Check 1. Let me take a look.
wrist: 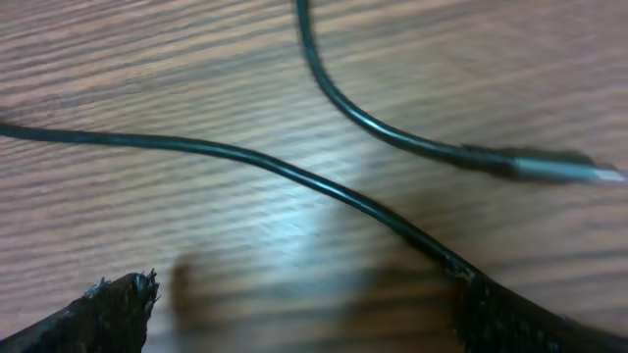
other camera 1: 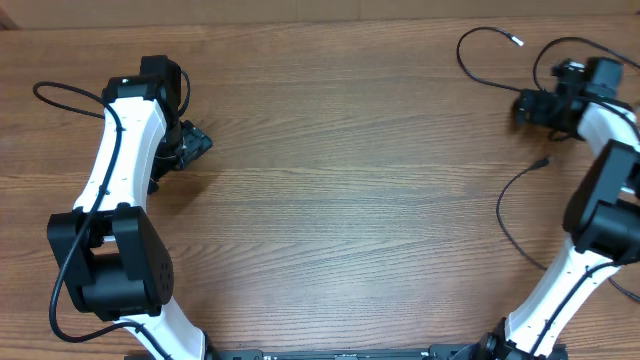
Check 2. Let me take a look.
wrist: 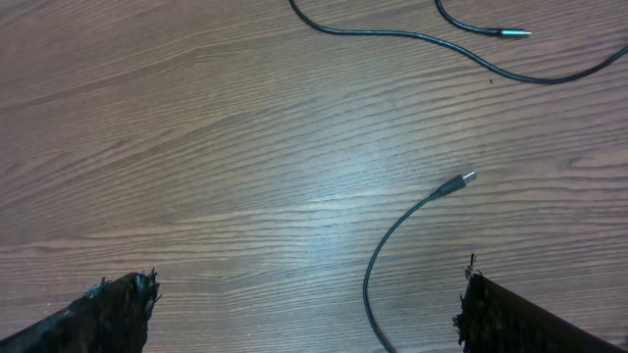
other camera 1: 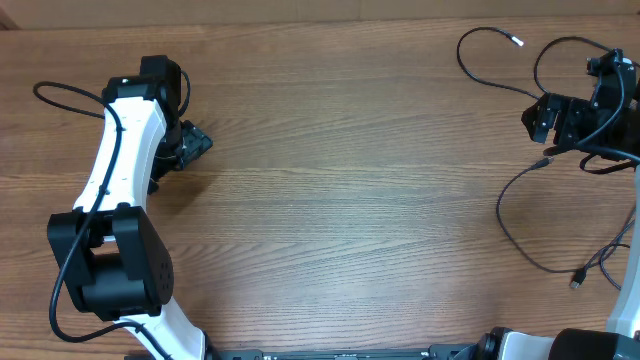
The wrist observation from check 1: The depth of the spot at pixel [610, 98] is 3.9 in.
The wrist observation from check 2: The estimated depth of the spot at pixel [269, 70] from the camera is 15.5 in.
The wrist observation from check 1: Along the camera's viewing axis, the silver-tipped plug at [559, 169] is 3.6 in out.
